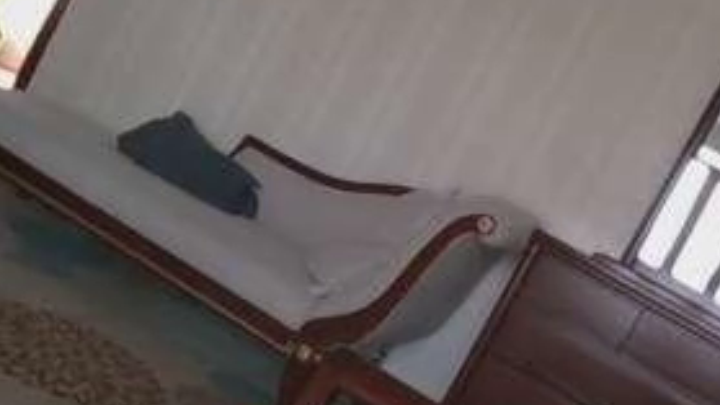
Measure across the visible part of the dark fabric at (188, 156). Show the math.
True span: about 45.5 cm
Edge pixels: (141, 125), (257, 202)
Apparent span = sqrt((257 - 141)^2 + (202 - 125)^2) = 139 px
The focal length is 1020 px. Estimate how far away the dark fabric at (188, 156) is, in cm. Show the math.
Distance from the camera = focal length * true span / apparent span = 1020 * 45.5 / 139 = 333.9 cm
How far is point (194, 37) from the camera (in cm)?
372.3
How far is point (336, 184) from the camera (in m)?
3.573
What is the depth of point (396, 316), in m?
2.932
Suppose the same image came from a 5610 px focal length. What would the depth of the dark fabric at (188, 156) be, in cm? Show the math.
Distance from the camera = focal length * true span / apparent span = 5610 * 45.5 / 139 = 1836.4 cm
